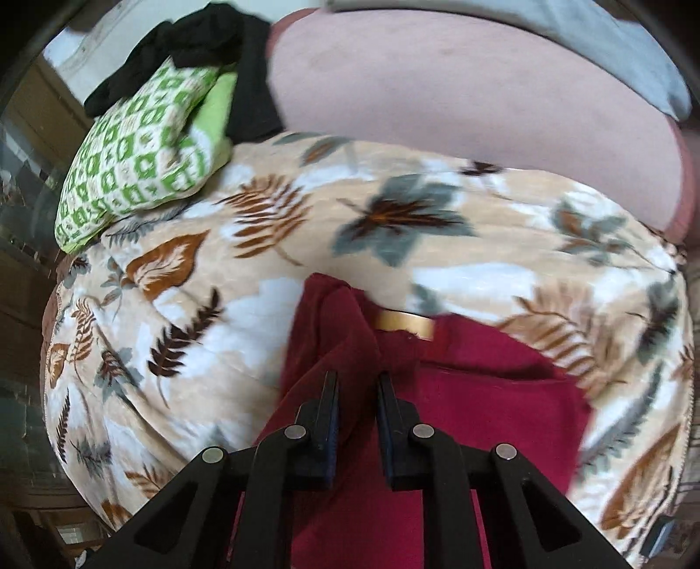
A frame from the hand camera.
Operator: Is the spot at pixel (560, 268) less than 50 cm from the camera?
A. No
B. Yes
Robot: B.
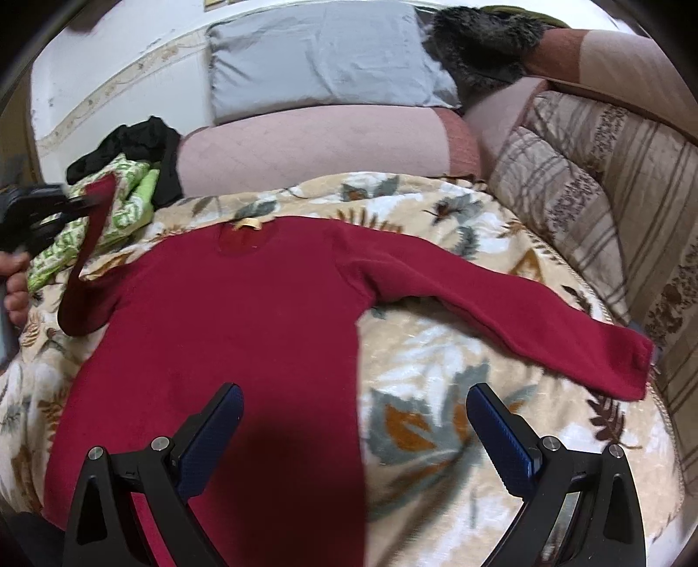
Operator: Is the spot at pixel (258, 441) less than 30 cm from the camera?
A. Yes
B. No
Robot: A.
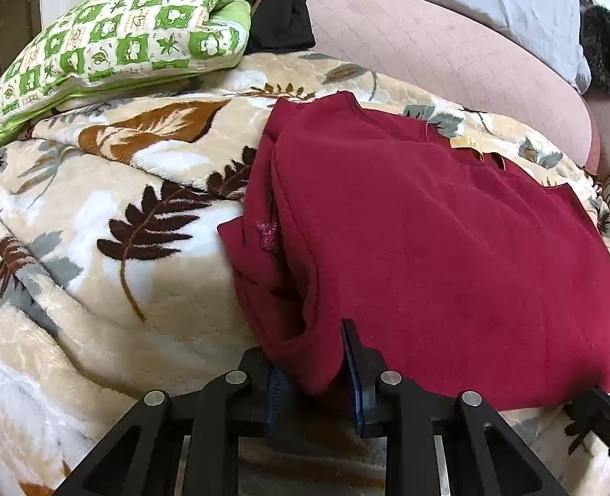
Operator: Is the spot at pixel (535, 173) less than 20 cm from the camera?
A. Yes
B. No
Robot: B.
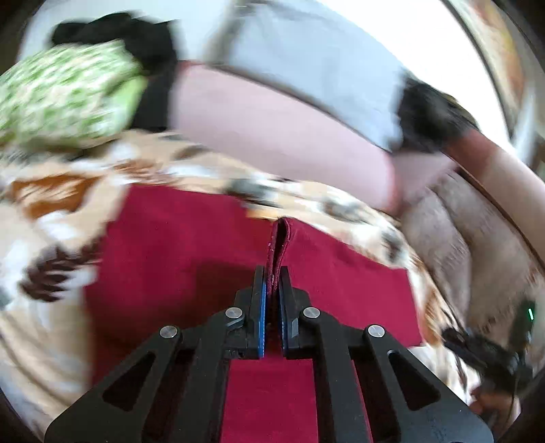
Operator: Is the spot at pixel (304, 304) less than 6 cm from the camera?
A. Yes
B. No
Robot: B.
